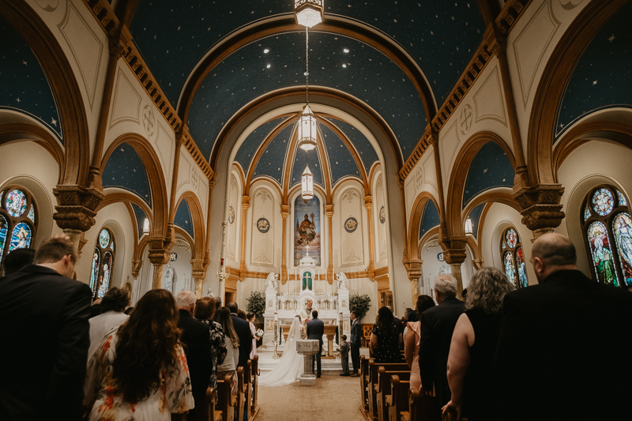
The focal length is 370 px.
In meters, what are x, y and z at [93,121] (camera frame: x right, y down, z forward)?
(-3.59, -1.44, 6.05)

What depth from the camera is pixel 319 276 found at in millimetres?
18141

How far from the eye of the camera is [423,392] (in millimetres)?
3172

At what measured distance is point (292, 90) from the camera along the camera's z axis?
1389 centimetres

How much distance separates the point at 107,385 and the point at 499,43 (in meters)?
7.34

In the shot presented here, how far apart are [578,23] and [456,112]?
13.6 feet

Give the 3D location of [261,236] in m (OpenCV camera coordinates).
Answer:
(-2.85, 1.37, 19.72)

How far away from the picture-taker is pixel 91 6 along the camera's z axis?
588 cm

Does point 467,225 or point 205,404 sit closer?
point 205,404

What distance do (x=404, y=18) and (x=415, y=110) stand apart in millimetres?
2838

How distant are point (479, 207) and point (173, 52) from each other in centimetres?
1327

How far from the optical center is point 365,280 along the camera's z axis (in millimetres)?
18578

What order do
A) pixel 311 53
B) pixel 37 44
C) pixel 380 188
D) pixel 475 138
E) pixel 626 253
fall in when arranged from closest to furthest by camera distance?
pixel 37 44 < pixel 475 138 < pixel 626 253 < pixel 311 53 < pixel 380 188

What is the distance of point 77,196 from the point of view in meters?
5.56

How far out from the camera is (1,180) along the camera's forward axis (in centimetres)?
922

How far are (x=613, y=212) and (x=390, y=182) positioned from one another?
652cm

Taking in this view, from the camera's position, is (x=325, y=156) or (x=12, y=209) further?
(x=325, y=156)

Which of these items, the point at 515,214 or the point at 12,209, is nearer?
the point at 12,209

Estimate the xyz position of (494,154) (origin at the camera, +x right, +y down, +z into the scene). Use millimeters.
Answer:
(4606, -1444, 9641)

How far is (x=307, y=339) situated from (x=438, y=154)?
5.86 metres

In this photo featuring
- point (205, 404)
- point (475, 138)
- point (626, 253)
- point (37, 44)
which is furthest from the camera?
point (626, 253)

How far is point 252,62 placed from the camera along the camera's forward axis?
11.4m

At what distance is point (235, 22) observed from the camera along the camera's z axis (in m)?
9.66
